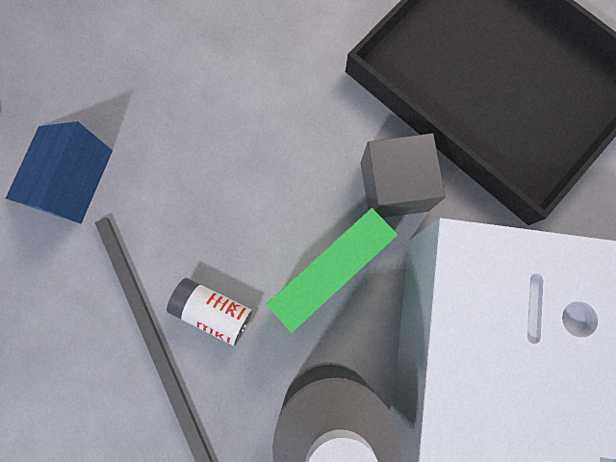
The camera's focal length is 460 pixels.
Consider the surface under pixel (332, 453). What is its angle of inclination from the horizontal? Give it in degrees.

0

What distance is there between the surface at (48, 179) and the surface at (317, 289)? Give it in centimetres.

18

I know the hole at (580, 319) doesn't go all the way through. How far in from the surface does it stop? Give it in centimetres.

1

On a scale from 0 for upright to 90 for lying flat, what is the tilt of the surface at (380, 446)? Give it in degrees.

34

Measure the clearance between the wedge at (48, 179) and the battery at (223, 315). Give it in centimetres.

9

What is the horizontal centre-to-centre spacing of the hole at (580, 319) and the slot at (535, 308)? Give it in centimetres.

2

